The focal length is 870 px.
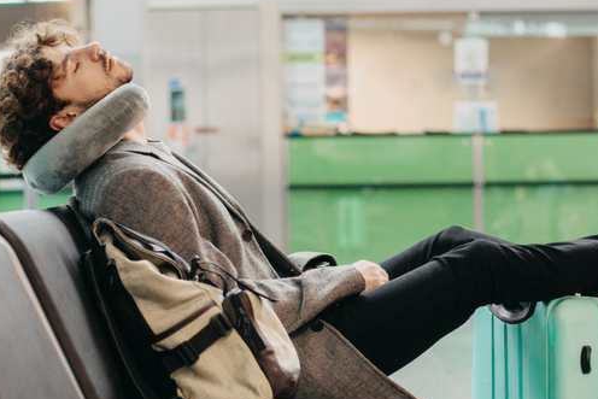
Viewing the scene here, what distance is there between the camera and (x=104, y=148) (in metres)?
2.06

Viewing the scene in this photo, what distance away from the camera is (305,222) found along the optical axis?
7.67m

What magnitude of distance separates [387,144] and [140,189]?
5780 mm

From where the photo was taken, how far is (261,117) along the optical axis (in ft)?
25.5

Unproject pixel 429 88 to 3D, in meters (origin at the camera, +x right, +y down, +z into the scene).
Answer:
(1.19, -1.00, 7.94)

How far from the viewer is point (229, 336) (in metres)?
1.58

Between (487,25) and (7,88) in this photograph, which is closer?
(7,88)

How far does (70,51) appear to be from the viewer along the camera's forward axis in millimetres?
2320

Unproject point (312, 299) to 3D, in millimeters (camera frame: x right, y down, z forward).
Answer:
(31, 224, 1934)

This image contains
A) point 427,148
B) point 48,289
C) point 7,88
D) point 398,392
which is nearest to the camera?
point 48,289

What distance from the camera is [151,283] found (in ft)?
5.13

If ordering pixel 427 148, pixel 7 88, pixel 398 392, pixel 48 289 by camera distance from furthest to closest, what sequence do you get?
1. pixel 427 148
2. pixel 7 88
3. pixel 398 392
4. pixel 48 289

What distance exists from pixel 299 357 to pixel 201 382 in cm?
37

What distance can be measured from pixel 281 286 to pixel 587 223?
20.4 feet

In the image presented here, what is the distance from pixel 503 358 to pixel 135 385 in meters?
0.92

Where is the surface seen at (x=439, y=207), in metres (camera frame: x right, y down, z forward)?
(1.23, 0.08, 7.63)

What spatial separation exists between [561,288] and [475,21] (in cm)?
624

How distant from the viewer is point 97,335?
1663 mm

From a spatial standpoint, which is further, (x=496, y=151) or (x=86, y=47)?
(x=496, y=151)

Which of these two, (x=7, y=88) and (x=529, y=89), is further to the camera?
(x=529, y=89)

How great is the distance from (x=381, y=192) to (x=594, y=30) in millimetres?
2425

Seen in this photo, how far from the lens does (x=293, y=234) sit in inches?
303

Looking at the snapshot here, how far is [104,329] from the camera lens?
1.73 meters
